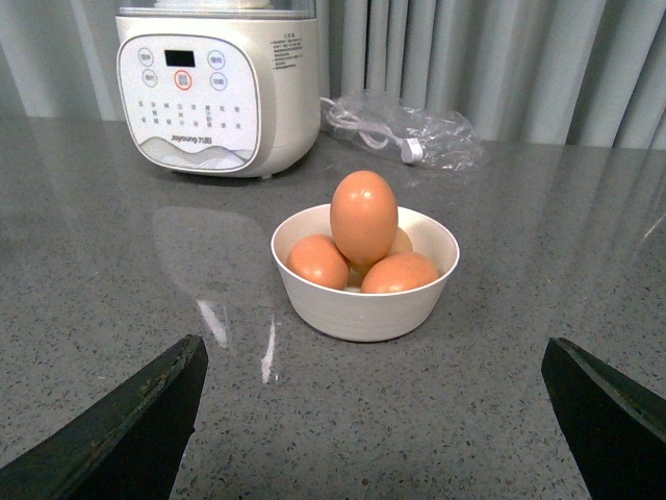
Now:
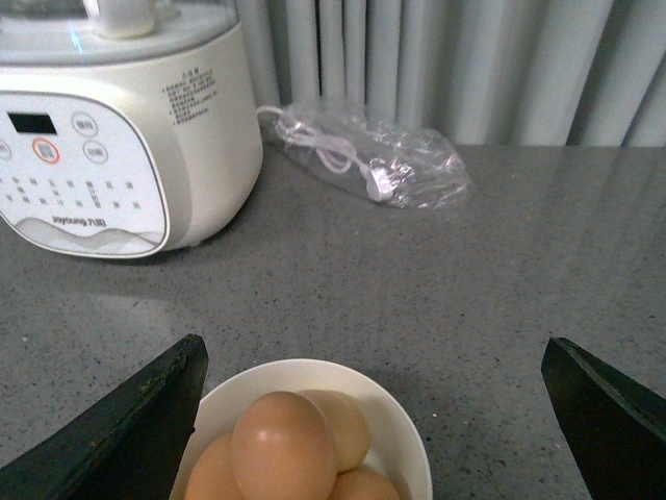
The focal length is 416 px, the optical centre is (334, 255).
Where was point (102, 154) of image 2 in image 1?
[223, 83]
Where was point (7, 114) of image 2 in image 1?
[164, 50]
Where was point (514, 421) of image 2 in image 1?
[517, 272]
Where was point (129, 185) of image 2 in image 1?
[236, 109]
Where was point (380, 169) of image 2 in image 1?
[412, 138]
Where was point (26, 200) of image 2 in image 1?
[156, 121]
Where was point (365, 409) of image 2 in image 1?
[411, 233]
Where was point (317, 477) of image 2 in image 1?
[388, 226]
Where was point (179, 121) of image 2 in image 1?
[277, 67]
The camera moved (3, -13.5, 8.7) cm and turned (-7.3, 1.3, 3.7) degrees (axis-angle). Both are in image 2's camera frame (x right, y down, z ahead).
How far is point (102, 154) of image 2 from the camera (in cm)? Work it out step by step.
Match in image 1: (223, 83)
Lens distortion: small
Corrected for the turn = (223, 83) rotated by (7.3, -1.3, -3.7) degrees = (192, 24)
Shift in y = 24 − 154 = -130 px
Pixels from centre = 24 − 255 = -231 px
Depth = (focal length × move down − pixels from centre × move ahead) / shift = (416 × (-13.5) − (-231) × 8.7) / (-130) = (-5616 − (-2009.7)) / (-130) = -3606.3 / (-130) = 27.7 cm
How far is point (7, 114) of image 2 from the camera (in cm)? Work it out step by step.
Match in image 1: (164, 50)
Lens distortion: small
Corrected for the turn = (164, 50) rotated by (7.3, -1.3, -3.7) degrees = (124, -10)
Shift in y = -10 − 114 = -124 px
Pixels from centre = -10 − 255 = -265 px
Depth = (focal length × move down − pixels from centre × move ahead) / shift = (416 × (-13.5) − (-265) × 8.7) / (-124) = (-5616 − (-2305.5)) / (-124) = -3310.5 / (-124) = 26.7 cm
